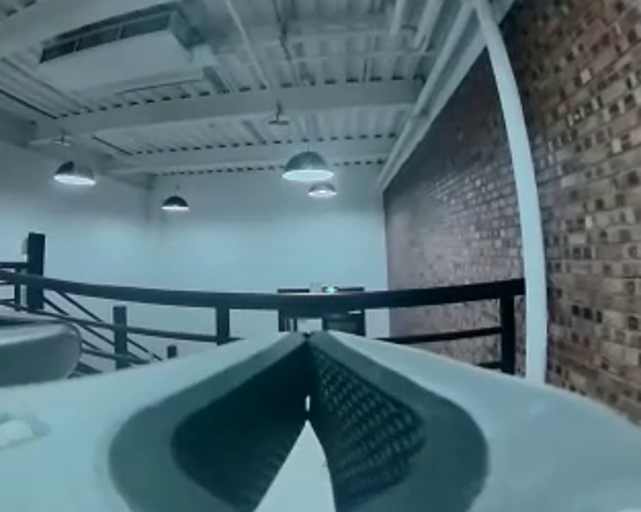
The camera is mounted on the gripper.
1. Which is nearer in depth, the spot at pixel (474, 113) or the spot at pixel (545, 218)?
the spot at pixel (545, 218)
2. Tell me how far it is between the spot at pixel (474, 113) and the spot at pixel (467, 357).
roughly 188 cm
3. How far off is the spot at pixel (467, 357) from whoever took this picture?
roughly 242 cm
4. I'd like the distance from the camera to the spot at pixel (328, 68).
roughly 275 cm
5. What depth does the camera see the spot at pixel (564, 60) at?
roughly 93 cm
6. How far from the camera would you say the spot at pixel (433, 80) is?
roughly 221 cm
7. How far is the spot at pixel (447, 58) from me, looking through this camera?
roughly 184 cm
